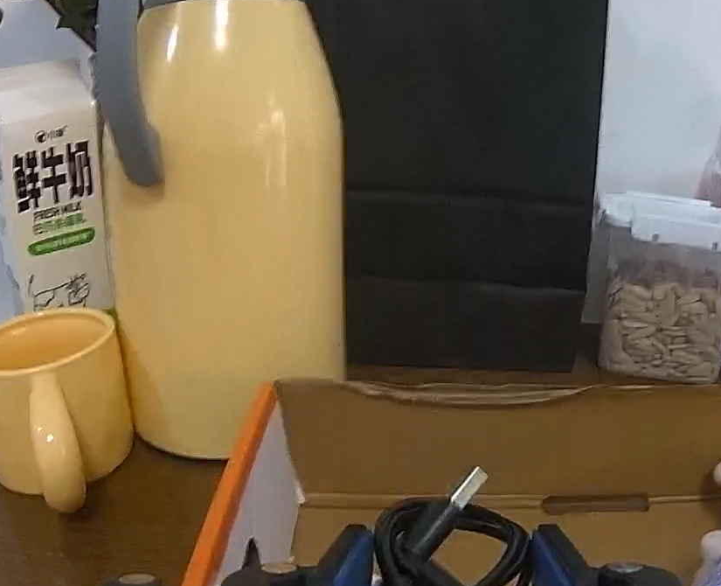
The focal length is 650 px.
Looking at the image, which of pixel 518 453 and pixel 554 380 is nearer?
pixel 518 453

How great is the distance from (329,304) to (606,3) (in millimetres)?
269

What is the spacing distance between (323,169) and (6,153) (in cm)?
22.4

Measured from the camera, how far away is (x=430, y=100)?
0.436 m

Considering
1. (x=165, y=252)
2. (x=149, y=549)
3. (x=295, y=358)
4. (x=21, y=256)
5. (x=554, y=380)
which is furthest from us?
(x=554, y=380)

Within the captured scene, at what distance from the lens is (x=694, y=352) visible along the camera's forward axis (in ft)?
1.427

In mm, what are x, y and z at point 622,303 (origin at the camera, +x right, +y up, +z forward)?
(187, -5, 443)

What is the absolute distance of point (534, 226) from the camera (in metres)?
0.444

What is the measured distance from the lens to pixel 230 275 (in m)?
0.332

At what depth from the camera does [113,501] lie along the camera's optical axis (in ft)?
1.058

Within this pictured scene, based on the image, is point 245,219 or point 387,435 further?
point 245,219

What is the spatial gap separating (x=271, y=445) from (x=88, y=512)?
12.3 cm

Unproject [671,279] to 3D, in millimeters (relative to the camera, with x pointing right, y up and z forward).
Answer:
(218, 14, 425)

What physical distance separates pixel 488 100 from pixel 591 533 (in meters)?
0.287

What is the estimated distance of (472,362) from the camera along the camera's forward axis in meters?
0.475

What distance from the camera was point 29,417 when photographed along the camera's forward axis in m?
0.283

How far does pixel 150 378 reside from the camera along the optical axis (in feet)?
1.160
